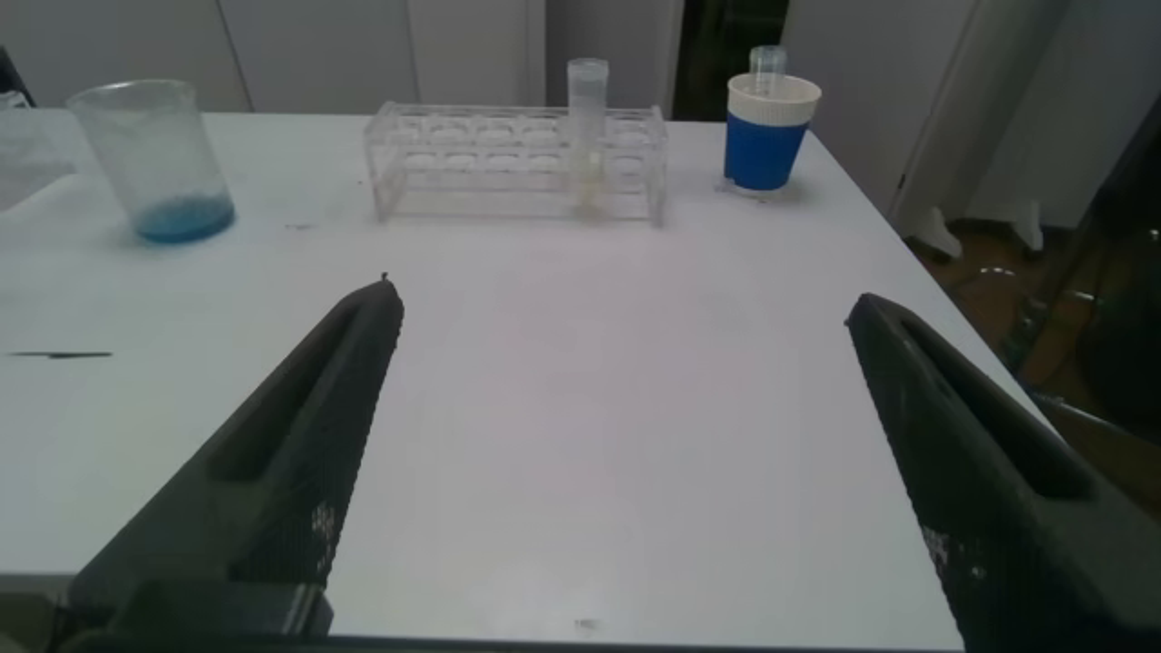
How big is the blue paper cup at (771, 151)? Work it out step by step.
Physical size ~ 8.6 cm
Edge pixels: (769, 191), (774, 95)
Apparent size = sqrt((774 - 769)**2 + (191 - 95)**2) = 96 px
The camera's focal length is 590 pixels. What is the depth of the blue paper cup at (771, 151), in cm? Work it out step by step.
Depth = focal length * physical size / apparent size = 590 * 8.6 / 96 = 52.9 cm
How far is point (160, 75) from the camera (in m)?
1.305
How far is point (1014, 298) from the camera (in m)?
1.593
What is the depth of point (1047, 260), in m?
1.727
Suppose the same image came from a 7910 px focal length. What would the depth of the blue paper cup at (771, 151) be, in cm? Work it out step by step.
Depth = focal length * physical size / apparent size = 7910 * 8.6 / 96 = 708.6 cm
